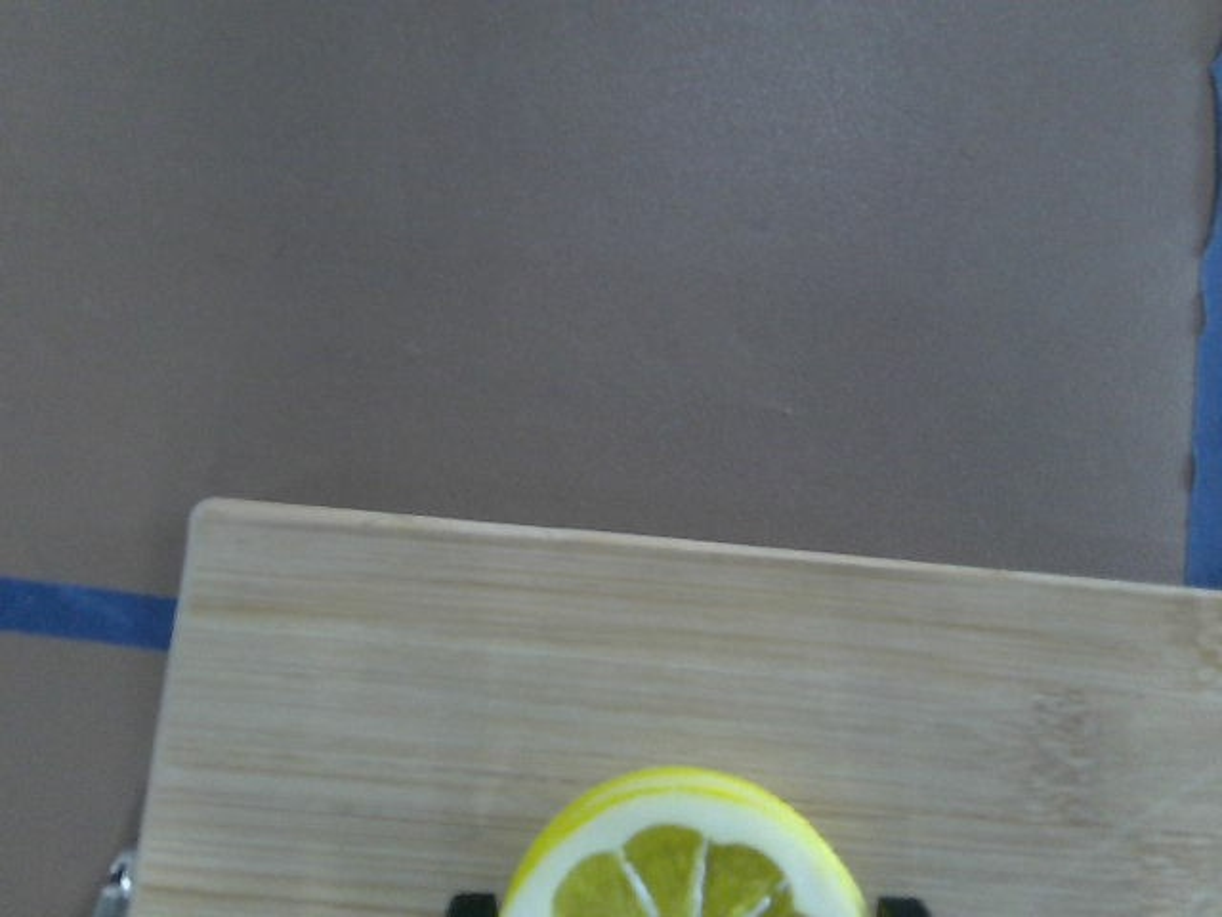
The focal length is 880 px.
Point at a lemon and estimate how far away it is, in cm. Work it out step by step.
Pixel: (663, 841)
Edges: (535, 842), (823, 842)
Apparent size = 823 - 535 = 288 px
Actual size ≈ 4.2 cm
Depth = focal length * actual size / apparent size = 880 * 4.2 / 288 = 12.8 cm
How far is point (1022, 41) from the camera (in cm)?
19.2
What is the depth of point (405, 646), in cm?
15.3
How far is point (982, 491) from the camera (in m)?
0.18
